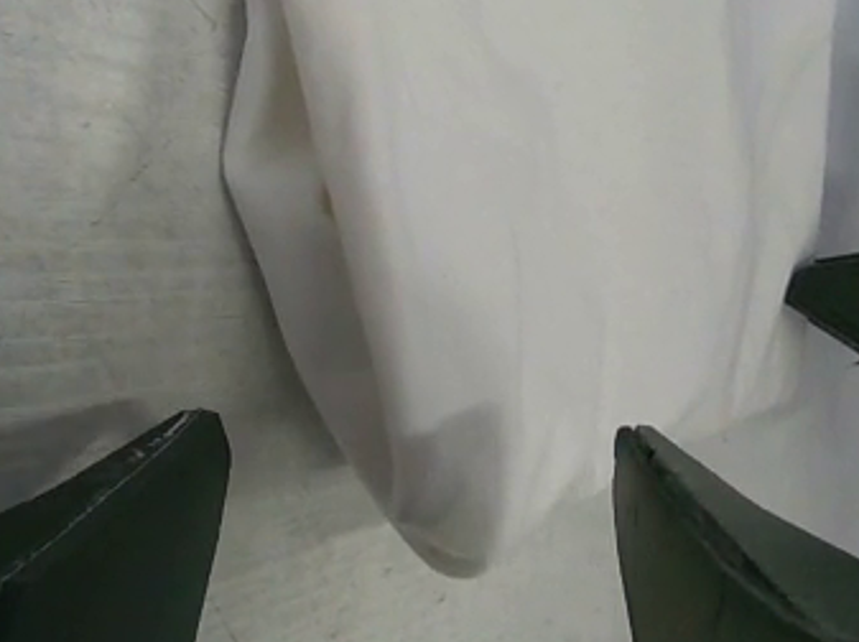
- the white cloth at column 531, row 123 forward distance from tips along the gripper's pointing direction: 8 cm
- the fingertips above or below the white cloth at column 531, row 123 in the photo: below
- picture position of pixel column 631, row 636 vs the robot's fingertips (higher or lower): lower
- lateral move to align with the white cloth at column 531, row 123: right 2 cm
